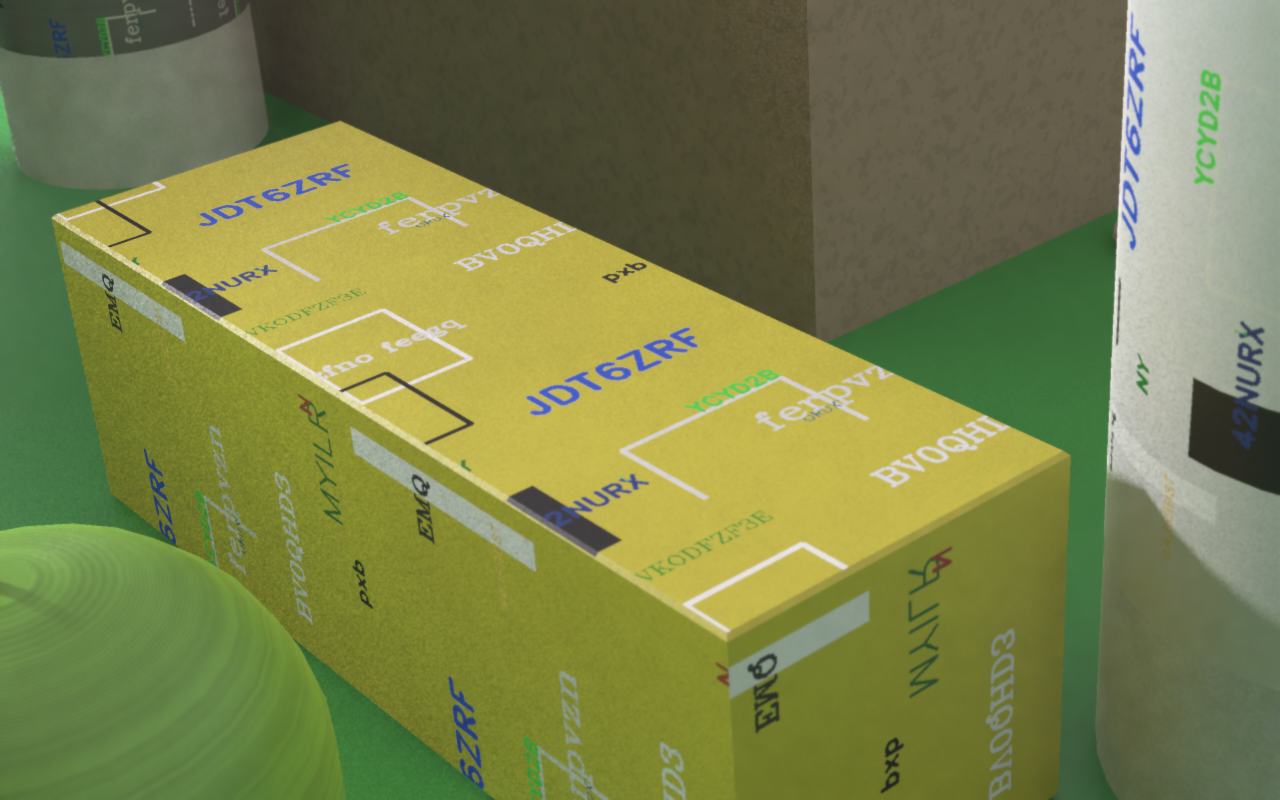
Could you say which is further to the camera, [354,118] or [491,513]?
[354,118]

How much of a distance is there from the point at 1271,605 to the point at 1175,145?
6.8cm

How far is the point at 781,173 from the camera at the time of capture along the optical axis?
0.488 meters

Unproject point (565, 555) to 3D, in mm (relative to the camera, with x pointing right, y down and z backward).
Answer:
(-11, 23, -312)

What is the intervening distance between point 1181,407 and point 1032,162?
0.765 feet

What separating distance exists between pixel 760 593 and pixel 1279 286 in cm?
8.1

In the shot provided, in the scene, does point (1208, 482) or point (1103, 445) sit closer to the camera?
point (1208, 482)

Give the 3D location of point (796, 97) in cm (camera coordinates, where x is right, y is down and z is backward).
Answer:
(3.5, -6.7, -47.4)

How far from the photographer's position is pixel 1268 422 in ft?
0.957

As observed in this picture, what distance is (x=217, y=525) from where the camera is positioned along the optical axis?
0.417 meters

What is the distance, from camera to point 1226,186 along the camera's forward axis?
28.3 centimetres

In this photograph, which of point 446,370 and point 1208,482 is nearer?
point 1208,482

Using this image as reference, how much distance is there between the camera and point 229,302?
387 mm

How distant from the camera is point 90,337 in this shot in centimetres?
43.6

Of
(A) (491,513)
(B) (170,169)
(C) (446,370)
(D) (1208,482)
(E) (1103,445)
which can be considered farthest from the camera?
(B) (170,169)

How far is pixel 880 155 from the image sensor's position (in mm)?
492

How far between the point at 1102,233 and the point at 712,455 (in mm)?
248

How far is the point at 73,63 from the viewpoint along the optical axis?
598 mm

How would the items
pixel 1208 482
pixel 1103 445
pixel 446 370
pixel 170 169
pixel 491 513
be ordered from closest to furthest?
pixel 1208 482 → pixel 491 513 → pixel 446 370 → pixel 1103 445 → pixel 170 169

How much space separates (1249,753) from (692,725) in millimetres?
86

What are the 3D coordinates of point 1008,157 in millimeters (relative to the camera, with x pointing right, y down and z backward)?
(90, -59, -522)

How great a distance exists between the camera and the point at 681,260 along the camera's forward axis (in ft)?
1.743

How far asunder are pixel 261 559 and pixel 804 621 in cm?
14.6
